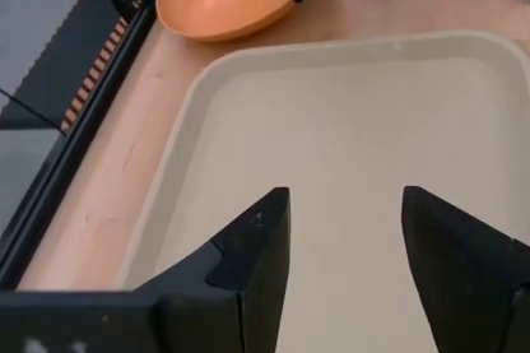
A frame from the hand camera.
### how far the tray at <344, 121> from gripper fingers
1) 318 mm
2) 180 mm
1

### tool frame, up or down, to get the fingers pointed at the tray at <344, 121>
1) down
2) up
1

